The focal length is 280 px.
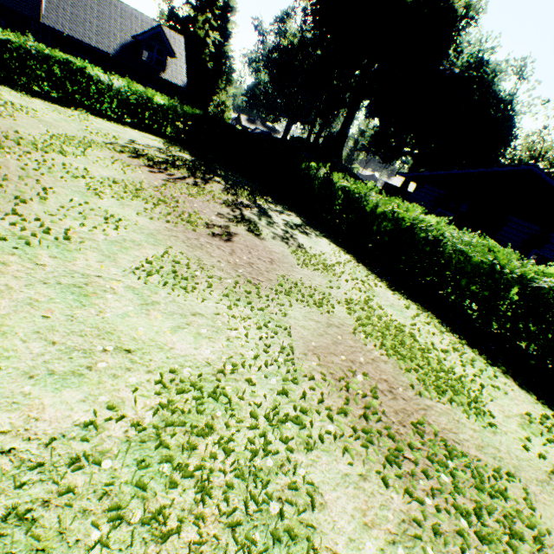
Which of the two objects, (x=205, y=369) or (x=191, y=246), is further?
(x=191, y=246)

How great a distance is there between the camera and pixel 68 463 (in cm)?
216

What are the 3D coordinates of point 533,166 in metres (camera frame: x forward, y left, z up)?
(12.45, -11.54, 4.96)

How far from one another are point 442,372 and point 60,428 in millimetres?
5904

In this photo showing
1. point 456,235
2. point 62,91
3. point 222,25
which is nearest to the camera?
point 456,235

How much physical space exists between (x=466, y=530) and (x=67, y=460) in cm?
369

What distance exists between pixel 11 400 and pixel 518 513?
5375mm

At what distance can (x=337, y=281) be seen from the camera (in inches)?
294

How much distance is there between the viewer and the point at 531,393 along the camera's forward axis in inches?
239

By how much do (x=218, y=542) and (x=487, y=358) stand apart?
7.26 meters

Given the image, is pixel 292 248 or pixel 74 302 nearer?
pixel 74 302

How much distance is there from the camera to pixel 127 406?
275cm

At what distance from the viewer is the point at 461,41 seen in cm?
3588

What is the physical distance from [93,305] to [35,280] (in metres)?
0.82

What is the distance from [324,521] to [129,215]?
676cm

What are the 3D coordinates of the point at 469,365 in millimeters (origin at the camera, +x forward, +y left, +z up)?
(6047, -4204, -1937)

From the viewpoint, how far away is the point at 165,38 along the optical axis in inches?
928

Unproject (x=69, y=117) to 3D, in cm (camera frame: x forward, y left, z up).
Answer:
(1340, 1003, 773)

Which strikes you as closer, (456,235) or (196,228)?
(196,228)

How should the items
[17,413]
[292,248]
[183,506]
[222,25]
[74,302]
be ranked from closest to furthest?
[183,506] → [17,413] → [74,302] → [292,248] → [222,25]

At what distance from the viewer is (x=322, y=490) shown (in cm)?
264

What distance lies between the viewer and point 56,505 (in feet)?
6.50

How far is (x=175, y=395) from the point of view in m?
3.05
